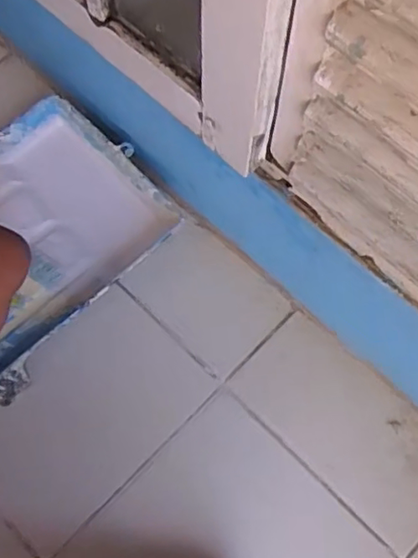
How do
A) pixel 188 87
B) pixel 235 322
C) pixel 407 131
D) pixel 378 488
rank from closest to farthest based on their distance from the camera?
1. pixel 407 131
2. pixel 188 87
3. pixel 378 488
4. pixel 235 322

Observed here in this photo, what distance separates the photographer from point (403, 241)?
0.545m

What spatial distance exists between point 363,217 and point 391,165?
0.100 m

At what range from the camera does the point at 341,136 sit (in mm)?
497

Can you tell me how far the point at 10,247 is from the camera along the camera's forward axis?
2.264ft

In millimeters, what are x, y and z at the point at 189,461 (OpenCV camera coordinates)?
(-25, 243, 798)

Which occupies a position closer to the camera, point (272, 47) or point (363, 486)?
point (272, 47)

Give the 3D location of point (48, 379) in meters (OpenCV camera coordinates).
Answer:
(-0.230, 0.144, 0.860)

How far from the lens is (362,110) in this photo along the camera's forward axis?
1.486ft

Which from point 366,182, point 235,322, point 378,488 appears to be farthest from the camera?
point 235,322

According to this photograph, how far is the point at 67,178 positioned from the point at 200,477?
1.602 feet

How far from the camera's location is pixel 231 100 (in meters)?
0.560

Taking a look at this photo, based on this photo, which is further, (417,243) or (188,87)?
(188,87)

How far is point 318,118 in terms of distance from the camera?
507 millimetres

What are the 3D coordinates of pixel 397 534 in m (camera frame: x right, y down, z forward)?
(0.241, 0.327, 0.763)

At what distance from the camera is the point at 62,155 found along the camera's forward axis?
0.945m

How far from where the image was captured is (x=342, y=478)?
78.4 centimetres

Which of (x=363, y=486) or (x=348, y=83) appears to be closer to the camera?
(x=348, y=83)

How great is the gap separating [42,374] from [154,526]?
265 millimetres

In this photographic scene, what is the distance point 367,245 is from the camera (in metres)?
0.605

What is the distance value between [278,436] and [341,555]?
162 mm

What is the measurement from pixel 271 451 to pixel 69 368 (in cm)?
30.9

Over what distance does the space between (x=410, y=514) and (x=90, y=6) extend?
70.6cm
